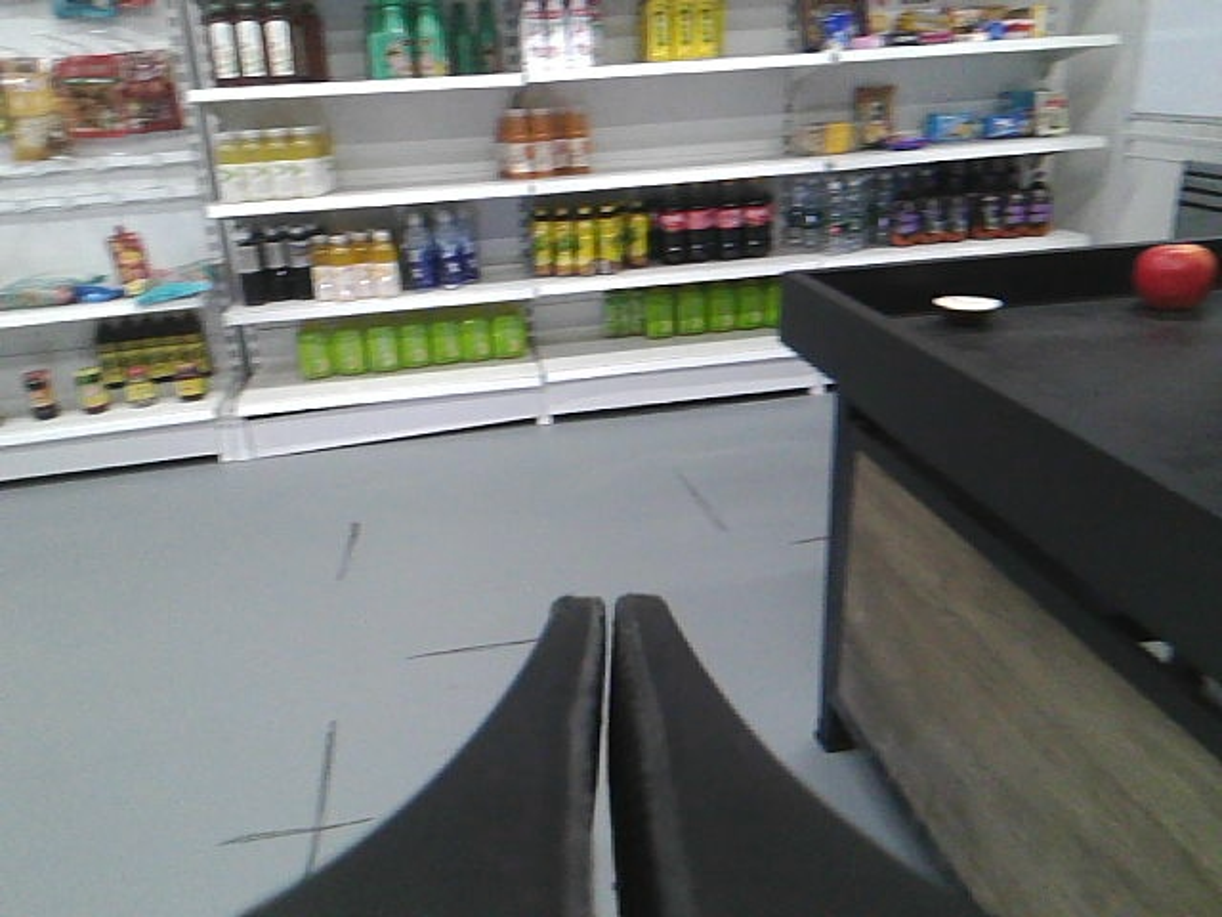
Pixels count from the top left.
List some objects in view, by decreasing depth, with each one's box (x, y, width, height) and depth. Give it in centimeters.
green jar: [298, 329, 36, 51], 291.5 cm
white shelf: [538, 329, 291, 86], 290.3 cm
white shelf: [233, 357, 307, 61], 288.6 cm
white shelf: [836, 34, 285, 31], 284.4 cm
green bottle: [475, 0, 27, 75], 284.3 cm
white shelf: [223, 267, 312, 60], 283.4 cm
blue bottle: [403, 210, 36, 80], 281.6 cm
small jar: [174, 363, 34, 38], 280.2 cm
small jar: [124, 365, 34, 42], 278.9 cm
green bottle: [449, 0, 30, 75], 277.5 cm
small jar: [74, 367, 37, 48], 274.0 cm
small jar: [23, 369, 36, 51], 269.0 cm
white shelf: [0, 296, 204, 33], 259.9 cm
green bottle: [414, 0, 37, 76], 259.8 cm
white shelf: [185, 73, 340, 32], 256.4 cm
green bottle: [367, 0, 47, 78], 256.1 cm
red apple: [1132, 243, 86, 68], 123.6 cm

